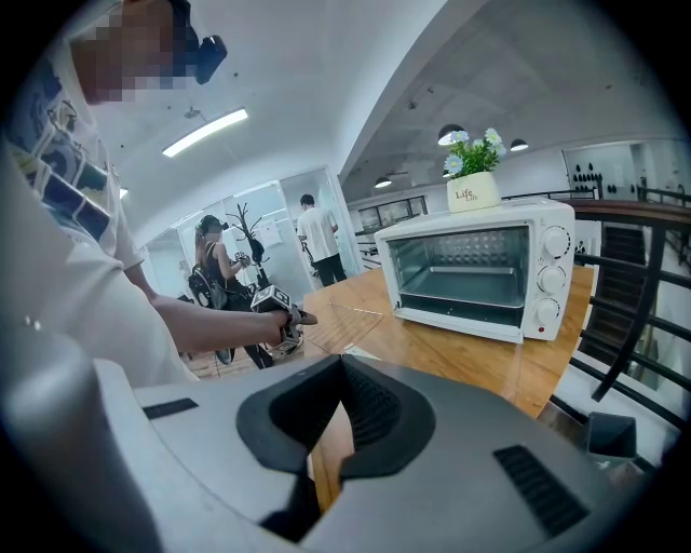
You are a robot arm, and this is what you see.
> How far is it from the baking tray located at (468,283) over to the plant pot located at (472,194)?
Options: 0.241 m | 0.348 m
0.241 m
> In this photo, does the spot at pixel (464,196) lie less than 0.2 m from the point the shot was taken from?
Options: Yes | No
No
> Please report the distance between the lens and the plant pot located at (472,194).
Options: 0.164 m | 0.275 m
0.275 m
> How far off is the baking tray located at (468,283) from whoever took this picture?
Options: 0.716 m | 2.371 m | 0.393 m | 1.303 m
0.393 m
